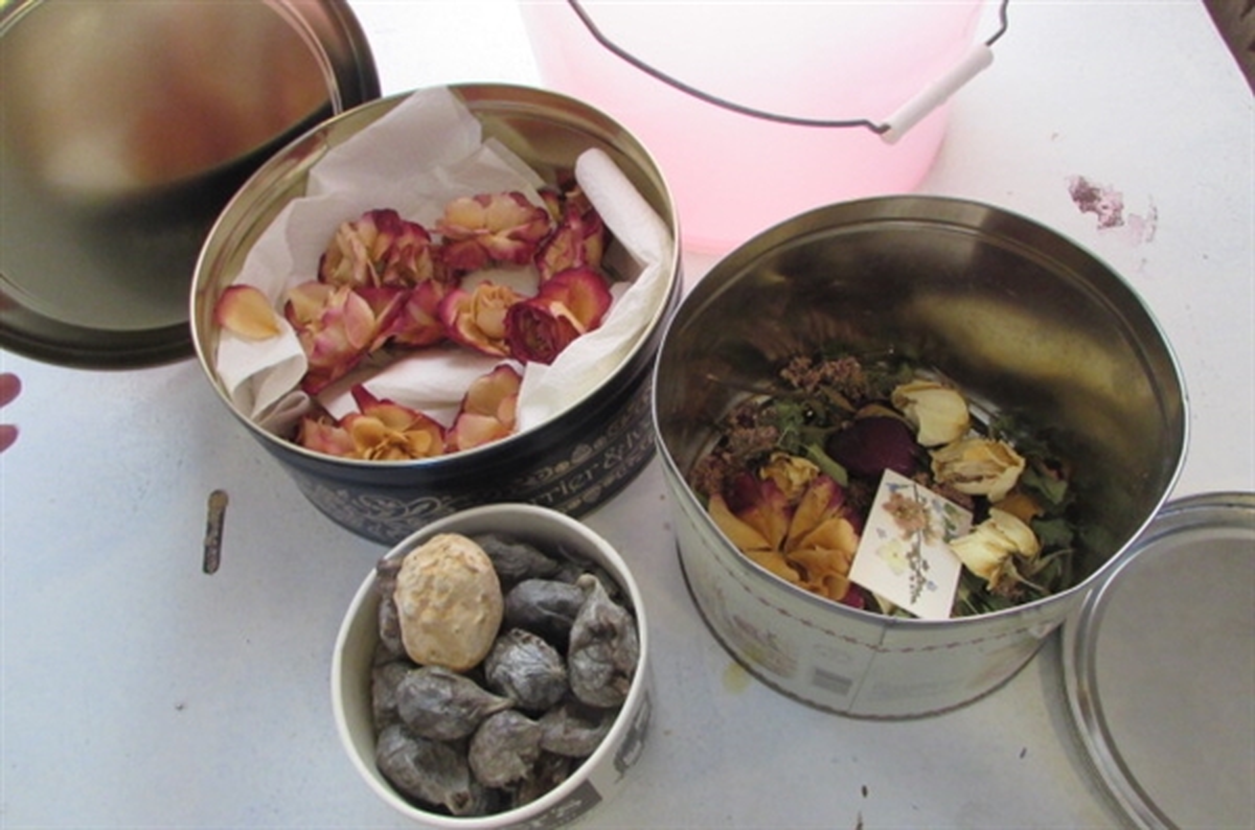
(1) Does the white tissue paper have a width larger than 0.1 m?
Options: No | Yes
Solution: Yes
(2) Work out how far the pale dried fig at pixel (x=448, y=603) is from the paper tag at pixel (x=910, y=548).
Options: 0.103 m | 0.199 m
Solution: 0.199 m
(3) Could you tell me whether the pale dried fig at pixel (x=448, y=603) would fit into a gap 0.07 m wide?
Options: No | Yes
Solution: Yes
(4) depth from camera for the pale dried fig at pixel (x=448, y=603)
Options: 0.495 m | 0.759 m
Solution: 0.495 m
